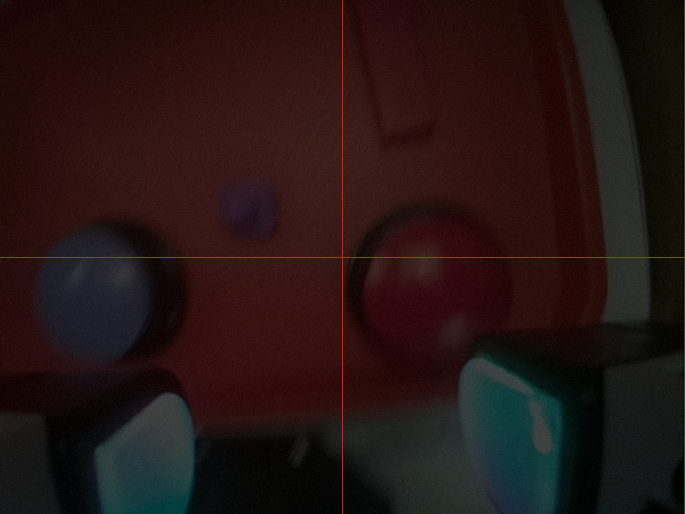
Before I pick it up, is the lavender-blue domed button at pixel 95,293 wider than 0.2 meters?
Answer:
Nope
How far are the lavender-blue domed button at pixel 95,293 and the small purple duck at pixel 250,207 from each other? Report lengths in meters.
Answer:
Around 0.094 meters
